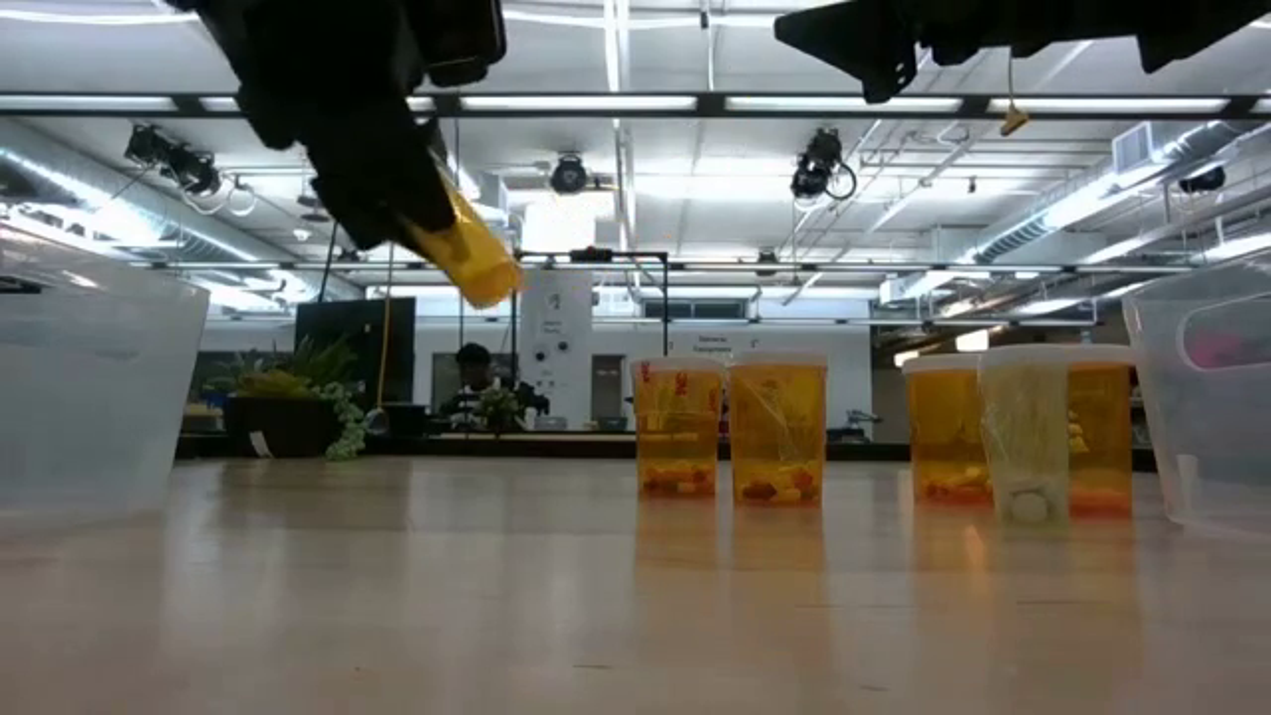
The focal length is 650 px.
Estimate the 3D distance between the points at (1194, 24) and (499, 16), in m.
0.349
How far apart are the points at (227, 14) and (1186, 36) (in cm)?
44.9
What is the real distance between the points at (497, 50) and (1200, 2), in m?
0.355
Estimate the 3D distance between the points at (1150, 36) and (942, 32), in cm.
11.6
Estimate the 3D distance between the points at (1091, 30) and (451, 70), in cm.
33.3
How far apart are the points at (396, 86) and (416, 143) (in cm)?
2.1
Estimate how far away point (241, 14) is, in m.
0.237
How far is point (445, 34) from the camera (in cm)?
27.9
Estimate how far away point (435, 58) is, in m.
0.289
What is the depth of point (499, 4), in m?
0.272
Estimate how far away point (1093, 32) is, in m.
0.346
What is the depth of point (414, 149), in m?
0.221
